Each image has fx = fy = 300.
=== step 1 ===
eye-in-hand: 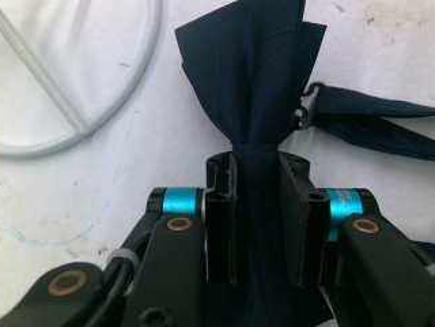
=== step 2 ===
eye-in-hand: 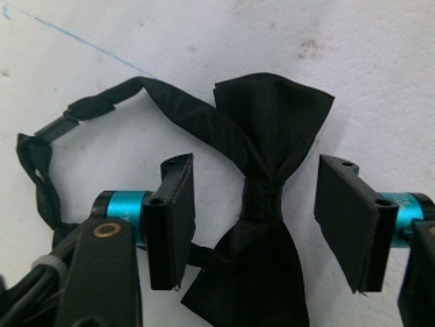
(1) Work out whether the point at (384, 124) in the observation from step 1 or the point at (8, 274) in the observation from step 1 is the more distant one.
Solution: point at (8, 274) in the observation from step 1
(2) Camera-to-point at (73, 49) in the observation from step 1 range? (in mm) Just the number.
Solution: 146
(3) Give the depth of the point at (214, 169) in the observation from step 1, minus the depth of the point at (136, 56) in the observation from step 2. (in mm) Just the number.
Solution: -54
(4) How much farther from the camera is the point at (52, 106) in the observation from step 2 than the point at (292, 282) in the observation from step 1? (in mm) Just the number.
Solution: 65
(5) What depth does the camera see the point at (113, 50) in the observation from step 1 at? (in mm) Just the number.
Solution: 141
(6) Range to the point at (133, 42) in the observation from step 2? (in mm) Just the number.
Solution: 143
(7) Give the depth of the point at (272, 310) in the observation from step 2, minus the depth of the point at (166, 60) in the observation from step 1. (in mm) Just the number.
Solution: -38
